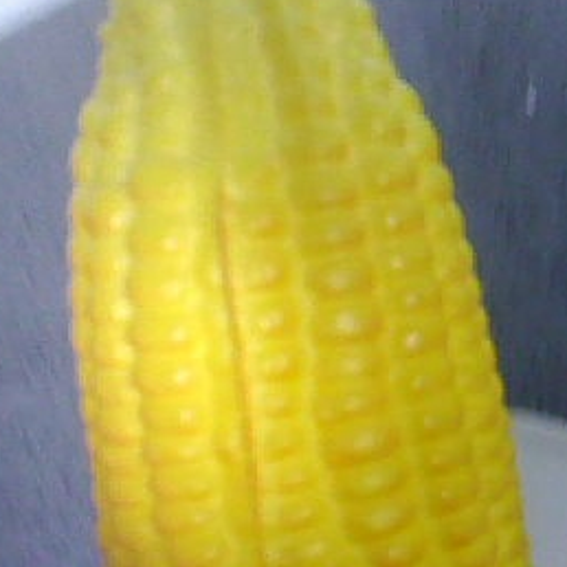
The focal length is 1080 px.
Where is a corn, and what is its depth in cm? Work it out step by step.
Pixel: (297, 420)
Endpoints: (97, 495), (511, 439)
Size in the image = sqrt((511 - 97)^2 + (495 - 439)^2) = 418 px
Actual size: about 4.1 cm
Depth = focal length * actual size / size in the image = 1080 * 4.1 / 418 = 10.6 cm
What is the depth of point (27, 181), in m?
0.46
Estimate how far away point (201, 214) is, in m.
0.10
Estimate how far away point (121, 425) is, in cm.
10.1
